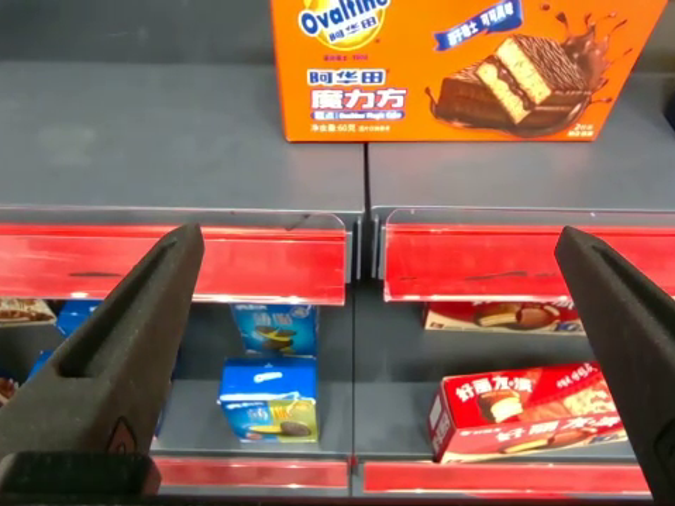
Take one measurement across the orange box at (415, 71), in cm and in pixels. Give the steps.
Real size ≈ 17.9 cm
Edges: (278, 71), (629, 71)
Apparent size = 629 - 278 = 351 px
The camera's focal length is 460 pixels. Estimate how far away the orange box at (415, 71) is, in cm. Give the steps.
Distance from the camera = focal length · real size / apparent size = 460 · 17.9 / 351 = 23.5 cm
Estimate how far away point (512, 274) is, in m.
0.24
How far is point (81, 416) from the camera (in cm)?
6.7
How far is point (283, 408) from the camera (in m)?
0.48
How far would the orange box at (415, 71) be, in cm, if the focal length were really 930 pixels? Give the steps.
Distance from the camera = focal length · real size / apparent size = 930 · 17.9 / 351 = 47.4 cm
